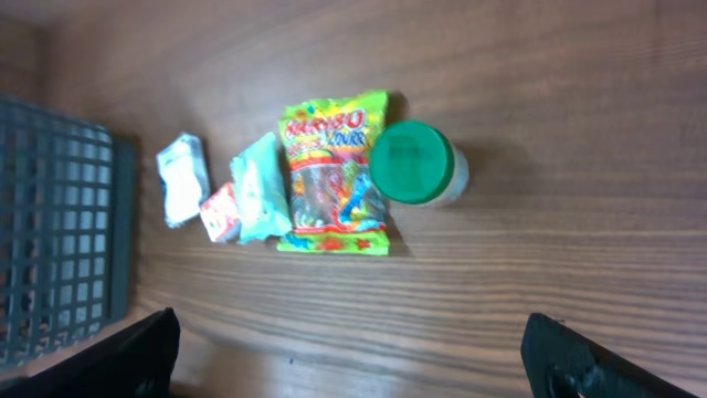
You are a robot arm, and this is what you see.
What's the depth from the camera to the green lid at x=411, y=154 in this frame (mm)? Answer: The green lid at x=411, y=154 appears at a camera distance of 281 mm.
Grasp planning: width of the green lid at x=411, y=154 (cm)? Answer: Side to side, the width of the green lid at x=411, y=154 is about 6.6 cm.
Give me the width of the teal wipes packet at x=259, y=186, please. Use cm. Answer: A gripper closing on the teal wipes packet at x=259, y=186 needs an opening of about 6.2 cm.
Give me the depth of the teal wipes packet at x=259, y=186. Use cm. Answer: Relative to the camera, the teal wipes packet at x=259, y=186 sits at a depth of 42.0 cm.
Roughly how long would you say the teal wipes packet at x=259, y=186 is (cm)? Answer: A ruler laid along the teal wipes packet at x=259, y=186 would read about 11.4 cm.
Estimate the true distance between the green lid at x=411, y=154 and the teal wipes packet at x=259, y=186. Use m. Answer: The segment joining the green lid at x=411, y=154 and the teal wipes packet at x=259, y=186 has a length of 0.209 m.
